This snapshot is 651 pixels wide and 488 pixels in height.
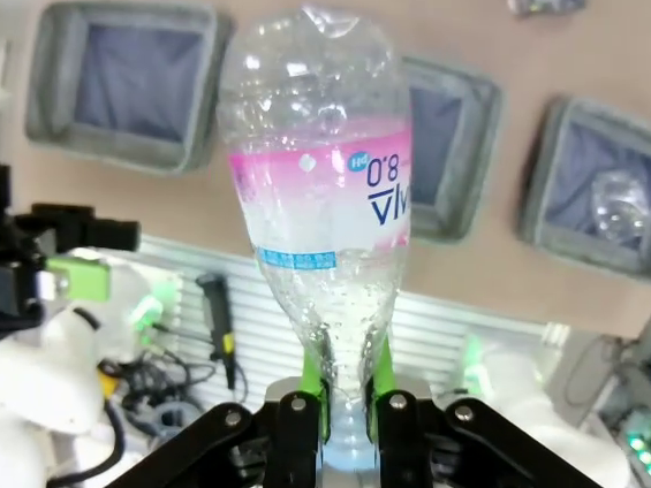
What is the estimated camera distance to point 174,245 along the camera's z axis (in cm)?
78.3

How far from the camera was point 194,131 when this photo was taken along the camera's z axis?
0.489 metres

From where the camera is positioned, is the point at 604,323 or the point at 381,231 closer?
the point at 381,231

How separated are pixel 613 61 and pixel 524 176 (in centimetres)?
24.6

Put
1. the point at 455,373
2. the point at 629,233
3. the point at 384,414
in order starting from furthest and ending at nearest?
the point at 455,373, the point at 629,233, the point at 384,414

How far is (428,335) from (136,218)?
57.7cm

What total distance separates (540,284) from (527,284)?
2.6cm

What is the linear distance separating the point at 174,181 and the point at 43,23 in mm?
321

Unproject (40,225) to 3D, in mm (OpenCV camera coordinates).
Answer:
(-210, -15, 263)

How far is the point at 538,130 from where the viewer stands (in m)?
0.540

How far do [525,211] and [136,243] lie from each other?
0.493 metres

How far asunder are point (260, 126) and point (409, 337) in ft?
2.517

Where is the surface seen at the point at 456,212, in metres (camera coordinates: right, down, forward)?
(0.177, -0.043, 0.551)

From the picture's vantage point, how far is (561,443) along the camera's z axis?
54.2 cm

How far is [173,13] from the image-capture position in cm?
48.2

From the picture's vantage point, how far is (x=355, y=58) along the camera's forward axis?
0.094m

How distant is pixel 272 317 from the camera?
0.810m

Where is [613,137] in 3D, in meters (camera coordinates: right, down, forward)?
(0.437, -0.162, 0.522)

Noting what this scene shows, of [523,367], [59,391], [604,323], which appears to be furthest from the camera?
[523,367]

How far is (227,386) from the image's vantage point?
0.833m

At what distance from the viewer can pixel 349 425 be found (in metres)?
0.116

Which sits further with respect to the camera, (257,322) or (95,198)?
(257,322)
